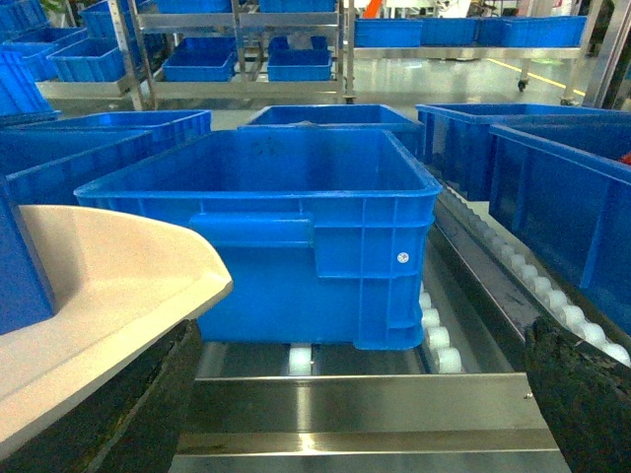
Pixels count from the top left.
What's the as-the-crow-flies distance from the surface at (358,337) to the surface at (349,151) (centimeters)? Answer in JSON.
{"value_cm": 45.0}
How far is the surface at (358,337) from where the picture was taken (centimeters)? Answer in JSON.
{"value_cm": 38.6}
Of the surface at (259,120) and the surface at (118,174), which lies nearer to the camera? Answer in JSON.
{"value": "surface at (118,174)"}
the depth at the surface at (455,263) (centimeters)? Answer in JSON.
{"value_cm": 57.3}
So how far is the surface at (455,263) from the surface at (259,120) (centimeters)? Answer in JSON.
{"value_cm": 66.4}
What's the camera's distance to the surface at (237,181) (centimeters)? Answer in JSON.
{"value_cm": 76.8}
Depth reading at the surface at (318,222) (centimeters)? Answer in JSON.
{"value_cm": 33.0}
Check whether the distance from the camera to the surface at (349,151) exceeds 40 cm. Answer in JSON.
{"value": true}
